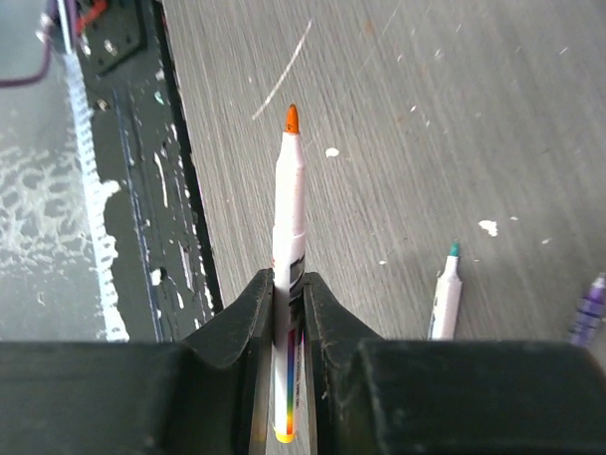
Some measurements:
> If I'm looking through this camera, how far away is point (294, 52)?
It's 0.280 m away.
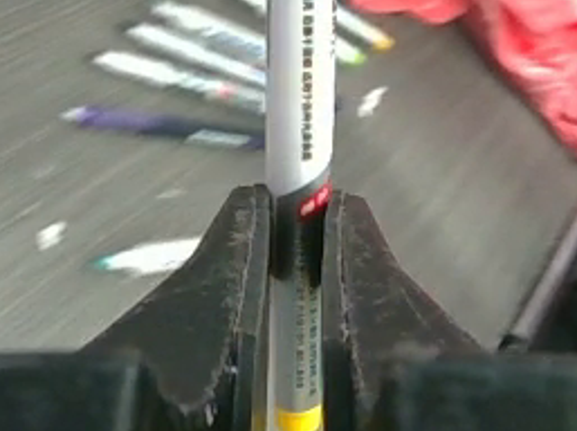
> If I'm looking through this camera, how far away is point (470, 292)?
It's 0.510 m away.
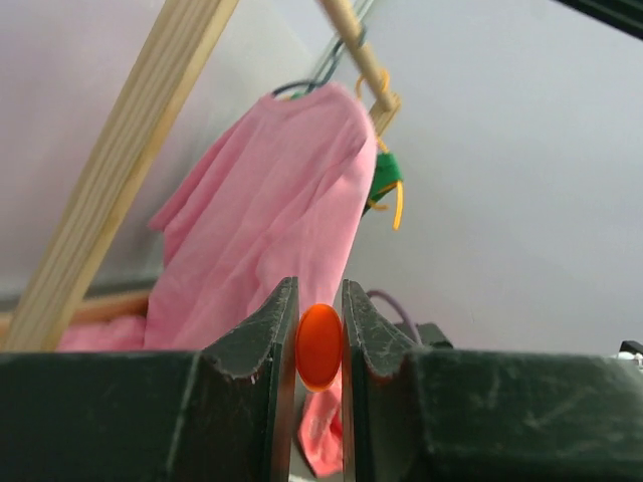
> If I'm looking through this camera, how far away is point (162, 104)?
It's 0.291 m away.
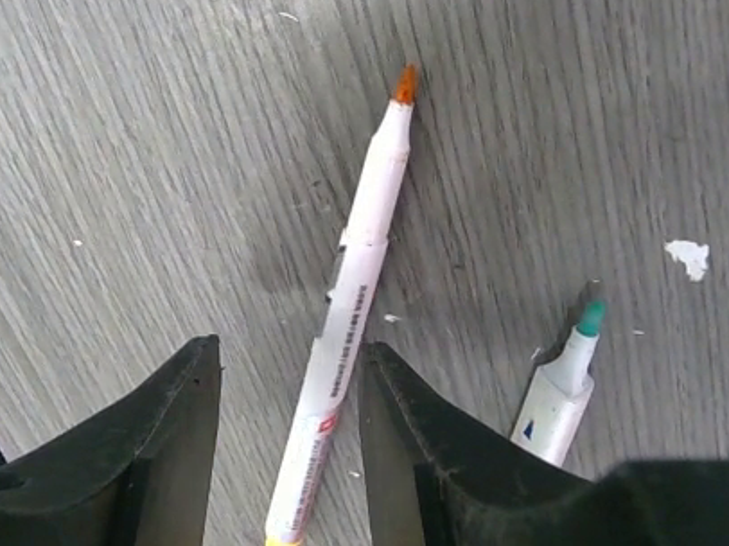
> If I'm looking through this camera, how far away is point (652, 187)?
It's 0.143 m away.
